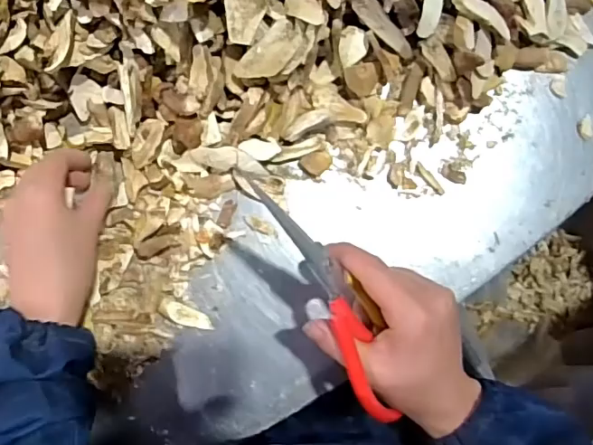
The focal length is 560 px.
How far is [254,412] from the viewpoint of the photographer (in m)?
0.418

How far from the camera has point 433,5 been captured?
375 millimetres

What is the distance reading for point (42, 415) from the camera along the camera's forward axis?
0.313 metres

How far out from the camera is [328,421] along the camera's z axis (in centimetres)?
45.2

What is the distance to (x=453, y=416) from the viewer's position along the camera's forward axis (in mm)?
345

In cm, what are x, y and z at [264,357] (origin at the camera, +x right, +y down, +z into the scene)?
(-2.3, 10.2, 41.7)

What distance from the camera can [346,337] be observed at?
1.102 feet

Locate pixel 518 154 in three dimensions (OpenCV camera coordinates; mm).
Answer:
(187, -57, 434)

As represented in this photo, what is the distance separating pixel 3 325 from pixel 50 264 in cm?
5.1

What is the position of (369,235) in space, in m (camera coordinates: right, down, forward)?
(0.057, 0.009, 0.424)

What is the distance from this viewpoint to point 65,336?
1.043 ft

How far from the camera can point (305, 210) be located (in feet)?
1.414

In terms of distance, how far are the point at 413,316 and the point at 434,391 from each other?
0.170 ft

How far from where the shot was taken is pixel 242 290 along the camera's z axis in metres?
0.419
